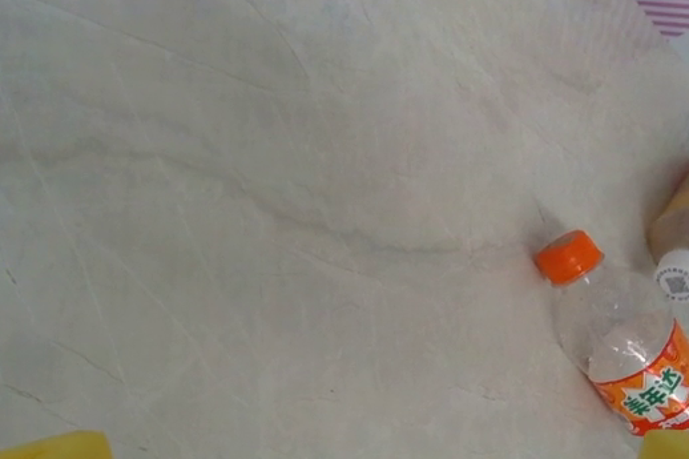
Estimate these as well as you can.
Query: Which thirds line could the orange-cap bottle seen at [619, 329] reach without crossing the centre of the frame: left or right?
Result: right
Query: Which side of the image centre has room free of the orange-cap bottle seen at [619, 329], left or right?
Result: left
